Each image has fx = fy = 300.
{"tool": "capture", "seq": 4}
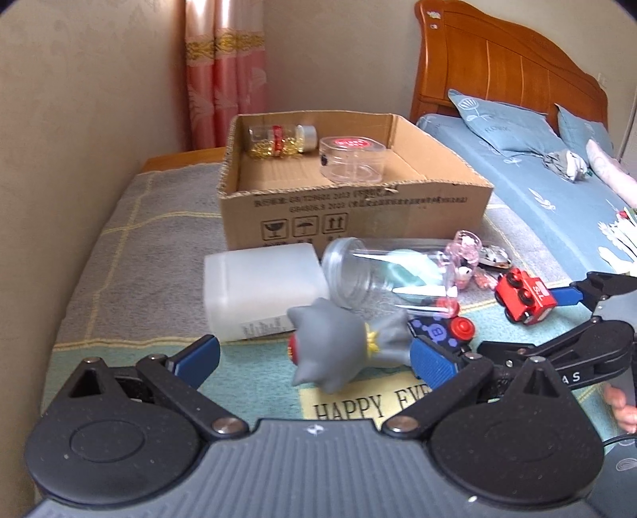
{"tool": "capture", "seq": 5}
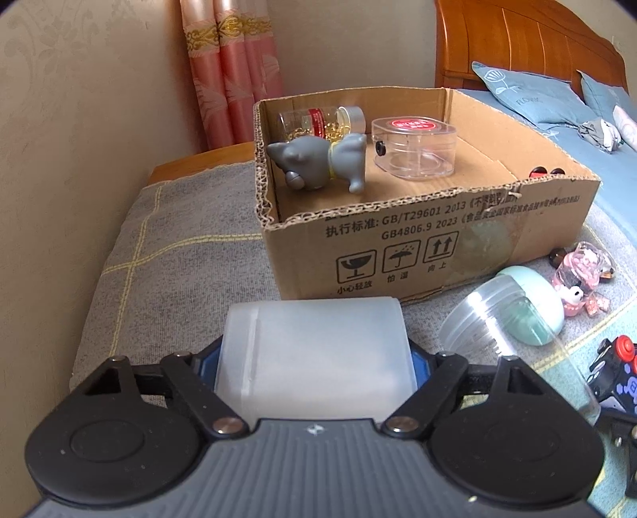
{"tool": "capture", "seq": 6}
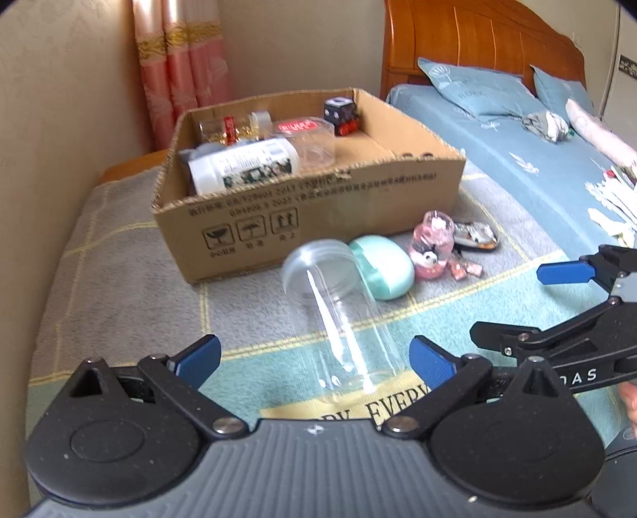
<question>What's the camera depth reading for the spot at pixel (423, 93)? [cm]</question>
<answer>Estimated at 100.9 cm.</answer>
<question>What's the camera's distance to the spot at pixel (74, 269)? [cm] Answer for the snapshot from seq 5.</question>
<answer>Its depth is about 20.0 cm.</answer>
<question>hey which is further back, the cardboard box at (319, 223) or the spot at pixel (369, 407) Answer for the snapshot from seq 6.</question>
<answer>That would be the cardboard box at (319, 223).</answer>
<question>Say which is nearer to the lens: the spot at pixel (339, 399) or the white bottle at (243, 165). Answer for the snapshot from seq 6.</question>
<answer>That's the spot at pixel (339, 399).</answer>
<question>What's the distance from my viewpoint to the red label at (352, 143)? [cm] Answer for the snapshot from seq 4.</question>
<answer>The red label at (352, 143) sits about 33.6 cm away.</answer>
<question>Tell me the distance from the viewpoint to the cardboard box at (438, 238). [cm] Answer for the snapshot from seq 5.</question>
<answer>I'd estimate 14.3 cm.</answer>
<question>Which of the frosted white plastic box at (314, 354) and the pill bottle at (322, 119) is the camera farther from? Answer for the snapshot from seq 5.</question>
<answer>The pill bottle is further away.</answer>
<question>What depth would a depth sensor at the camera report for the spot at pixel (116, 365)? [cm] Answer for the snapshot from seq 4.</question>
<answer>About 18.0 cm from the camera.</answer>
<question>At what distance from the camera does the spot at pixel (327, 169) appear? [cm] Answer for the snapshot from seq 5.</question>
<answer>Close to 21.4 cm.</answer>
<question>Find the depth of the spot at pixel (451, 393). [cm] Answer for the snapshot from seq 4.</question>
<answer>Roughly 6.9 cm.</answer>
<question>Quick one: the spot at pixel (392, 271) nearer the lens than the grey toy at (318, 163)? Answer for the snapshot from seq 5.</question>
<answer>Yes</answer>
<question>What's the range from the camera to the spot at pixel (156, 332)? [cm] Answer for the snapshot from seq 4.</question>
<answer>Looks like 20.6 cm.</answer>
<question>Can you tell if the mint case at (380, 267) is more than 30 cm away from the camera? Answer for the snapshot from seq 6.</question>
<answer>No</answer>
